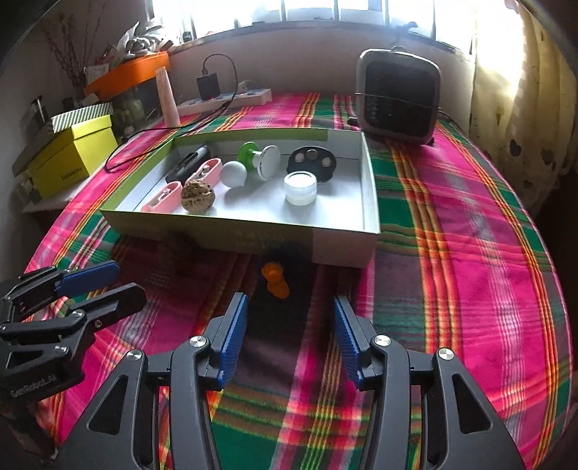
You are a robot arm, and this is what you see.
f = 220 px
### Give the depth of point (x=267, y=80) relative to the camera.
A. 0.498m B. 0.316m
A

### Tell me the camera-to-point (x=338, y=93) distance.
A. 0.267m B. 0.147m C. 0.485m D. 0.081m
C

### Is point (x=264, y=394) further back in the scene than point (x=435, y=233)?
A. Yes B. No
B

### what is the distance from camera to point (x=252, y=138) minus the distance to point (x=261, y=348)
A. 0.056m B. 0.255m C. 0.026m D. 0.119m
D

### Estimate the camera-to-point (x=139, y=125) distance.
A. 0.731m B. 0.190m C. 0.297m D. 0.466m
D

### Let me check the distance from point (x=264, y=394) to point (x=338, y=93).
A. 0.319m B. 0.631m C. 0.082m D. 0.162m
B

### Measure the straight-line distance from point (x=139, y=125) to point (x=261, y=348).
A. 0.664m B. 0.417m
A

